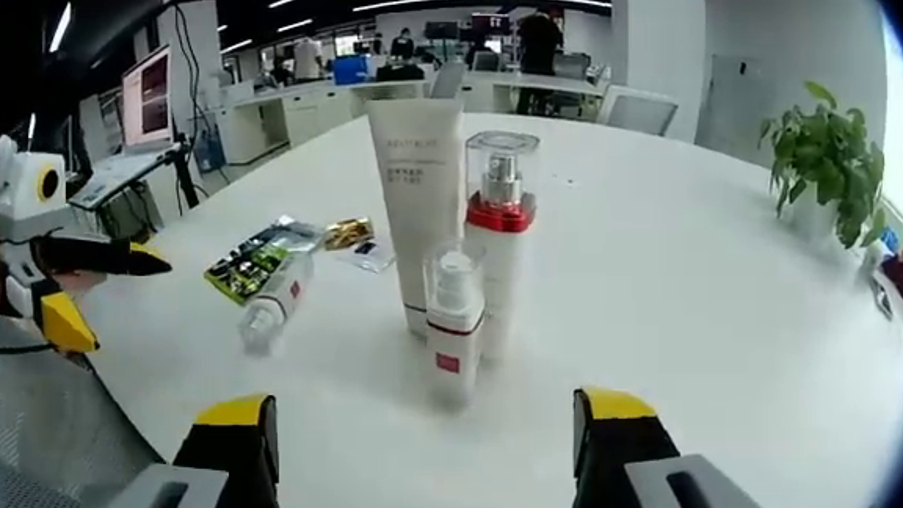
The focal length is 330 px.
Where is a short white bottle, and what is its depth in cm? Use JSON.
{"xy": [452, 267], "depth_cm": 16.2}
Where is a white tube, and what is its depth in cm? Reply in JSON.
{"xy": [414, 132], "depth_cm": 18.9}
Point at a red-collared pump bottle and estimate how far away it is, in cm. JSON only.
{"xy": [500, 215], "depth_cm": 18.3}
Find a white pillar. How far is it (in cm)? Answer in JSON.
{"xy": [646, 27], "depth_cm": 171.5}
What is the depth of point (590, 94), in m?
2.009
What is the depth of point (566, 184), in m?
0.531
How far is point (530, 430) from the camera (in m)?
0.198
